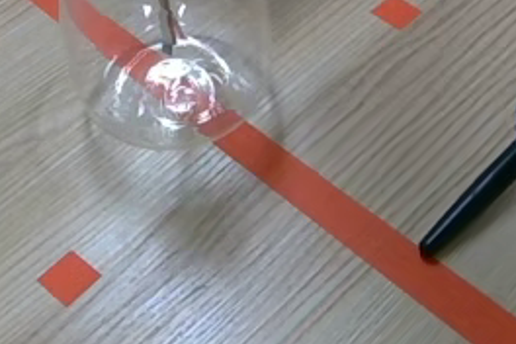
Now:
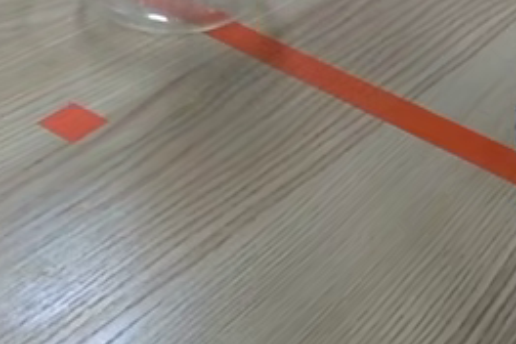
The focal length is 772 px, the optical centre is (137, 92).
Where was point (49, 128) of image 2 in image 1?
[48, 286]
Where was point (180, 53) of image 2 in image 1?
[178, 172]
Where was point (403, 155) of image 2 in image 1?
[384, 316]
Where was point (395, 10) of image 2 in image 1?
[415, 86]
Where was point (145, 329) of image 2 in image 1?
out of view
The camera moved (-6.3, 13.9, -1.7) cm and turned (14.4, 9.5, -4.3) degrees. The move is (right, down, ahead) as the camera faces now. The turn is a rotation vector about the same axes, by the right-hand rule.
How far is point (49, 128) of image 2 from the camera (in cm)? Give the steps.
Same point in image 1: (48, 286)
Lens distortion: small
Corrected for the turn = (48, 286) rotated by (-14.4, -9.5, 4.3) degrees = (-127, 510)
Disparity in y = 510 - 128 = 382 px
Pixels from centre = 510 - 92 = 418 px
Depth = (focal length * move down - pixels from centre * move ahead) / disparity = (772 * 13.9 - 418 * (-1.7)) / 382 = (10730.8 - (-710.6)) / 382 = 11441.4 / 382 = 30.0 cm
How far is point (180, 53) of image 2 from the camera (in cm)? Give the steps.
Same point in image 1: (178, 172)
Lens distortion: small
Corrected for the turn = (178, 172) rotated by (-14.4, -9.5, 4.3) degrees = (33, 377)
Disparity in y = 377 - 53 = 324 px
Pixels from centre = 377 - 92 = 285 px
Depth = (focal length * move down - pixels from centre * move ahead) / disparity = (772 * 13.9 - 285 * (-1.7)) / 324 = (10730.8 - (-484.5)) / 324 = 11215.3 / 324 = 34.6 cm
